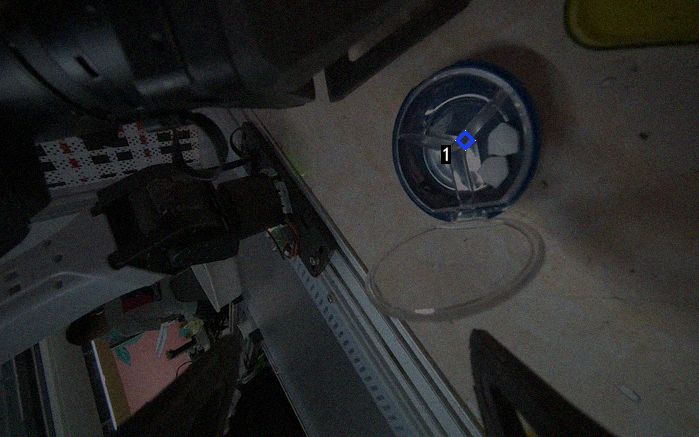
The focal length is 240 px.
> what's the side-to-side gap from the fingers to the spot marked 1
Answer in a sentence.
Seen from the wrist camera, the spot marked 1 is offset from the fingertips by 0.055 meters to the right.
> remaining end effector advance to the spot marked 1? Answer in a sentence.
Along the gripper's pointing direction, the spot marked 1 lies ahead of the fingertips by 0.060 meters.
